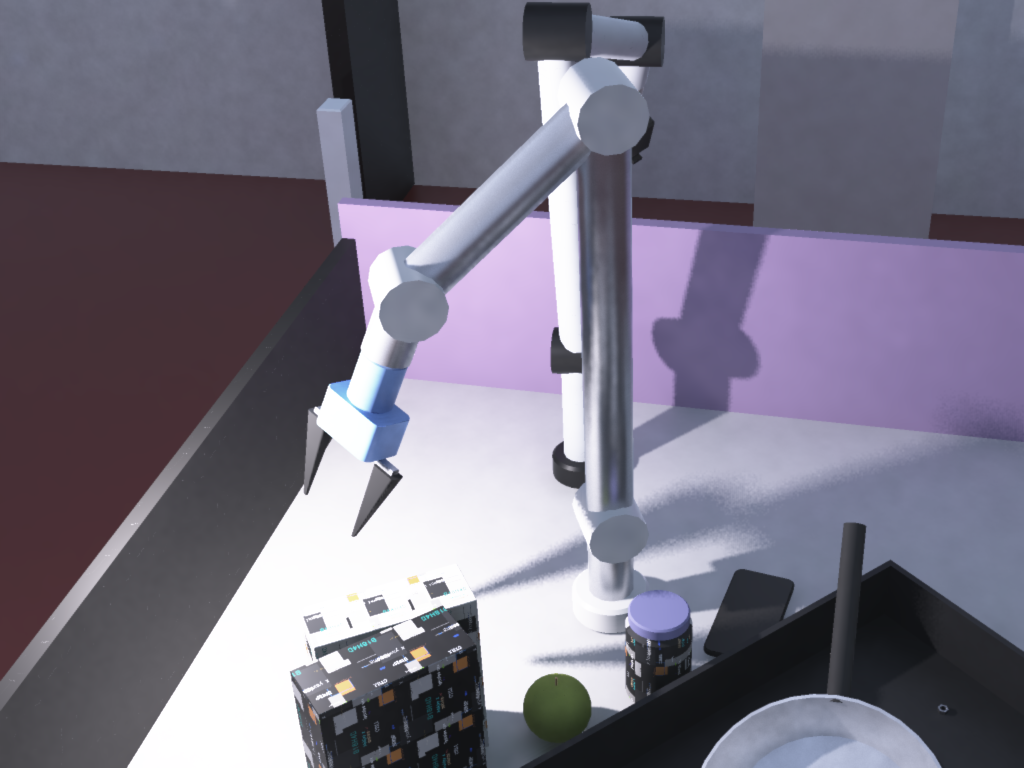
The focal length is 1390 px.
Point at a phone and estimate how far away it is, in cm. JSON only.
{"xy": [748, 609], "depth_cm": 159.6}
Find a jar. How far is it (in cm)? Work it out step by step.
Location: (656, 642)
Edges: (659, 590), (659, 689)
Size in pixels = 689 − 590 = 99 px
True size ≈ 10.3 cm
Depth = focal length × true size / size in pixels = 1390 × 10.3 / 99 = 144.6 cm
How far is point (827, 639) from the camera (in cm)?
154.0
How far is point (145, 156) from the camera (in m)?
4.429
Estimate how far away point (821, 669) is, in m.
1.519
